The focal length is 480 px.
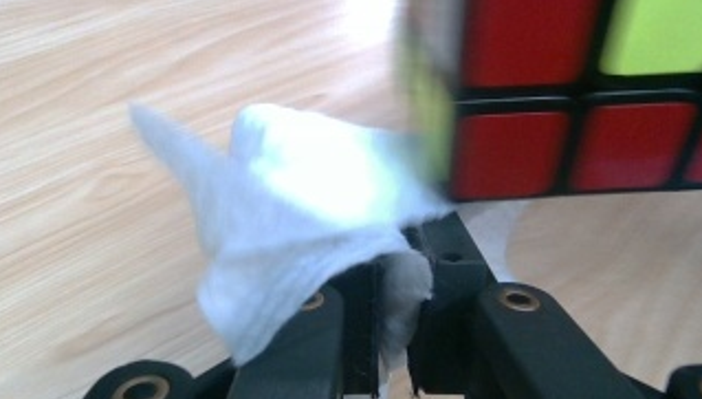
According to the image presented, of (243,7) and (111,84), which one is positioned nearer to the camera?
(111,84)

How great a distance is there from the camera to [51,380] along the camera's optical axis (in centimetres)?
13.7

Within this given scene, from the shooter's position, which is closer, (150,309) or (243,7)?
(150,309)

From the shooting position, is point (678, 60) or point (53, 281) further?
point (53, 281)

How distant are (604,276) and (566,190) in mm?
119

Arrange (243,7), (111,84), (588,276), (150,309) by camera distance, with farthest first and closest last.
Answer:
(243,7), (111,84), (588,276), (150,309)

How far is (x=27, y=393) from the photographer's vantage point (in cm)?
13.4

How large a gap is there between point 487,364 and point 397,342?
1.8cm

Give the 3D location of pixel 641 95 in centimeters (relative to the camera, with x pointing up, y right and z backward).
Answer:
(1.5, 4.1, -6.9)

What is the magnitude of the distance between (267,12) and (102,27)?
3.53 inches

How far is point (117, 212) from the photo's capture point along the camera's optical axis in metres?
0.177

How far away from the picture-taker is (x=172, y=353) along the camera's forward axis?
145 millimetres

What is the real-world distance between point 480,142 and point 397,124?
15.2 centimetres

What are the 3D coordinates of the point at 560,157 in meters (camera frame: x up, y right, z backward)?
(0.006, 0.032, -0.074)

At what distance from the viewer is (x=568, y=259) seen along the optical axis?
0.593ft

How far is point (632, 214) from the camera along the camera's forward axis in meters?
0.198

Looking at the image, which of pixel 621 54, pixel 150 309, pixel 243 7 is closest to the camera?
pixel 621 54

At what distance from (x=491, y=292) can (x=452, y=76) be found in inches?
1.28

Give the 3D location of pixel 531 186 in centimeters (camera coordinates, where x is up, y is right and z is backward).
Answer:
(0.2, 2.9, -7.7)

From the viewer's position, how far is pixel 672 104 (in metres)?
0.070

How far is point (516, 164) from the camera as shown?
0.246 ft

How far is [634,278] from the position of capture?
177 millimetres
